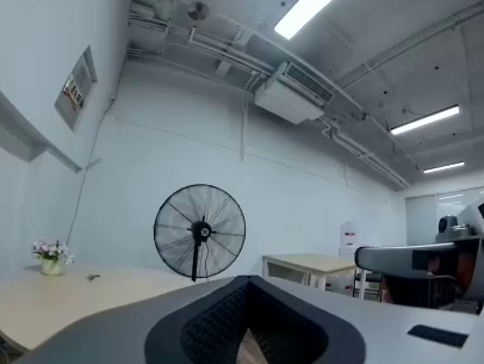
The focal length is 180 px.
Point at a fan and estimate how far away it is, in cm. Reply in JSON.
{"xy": [199, 230], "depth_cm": 147.4}
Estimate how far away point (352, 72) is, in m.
2.40
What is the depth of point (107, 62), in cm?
134.7
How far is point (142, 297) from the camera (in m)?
0.67
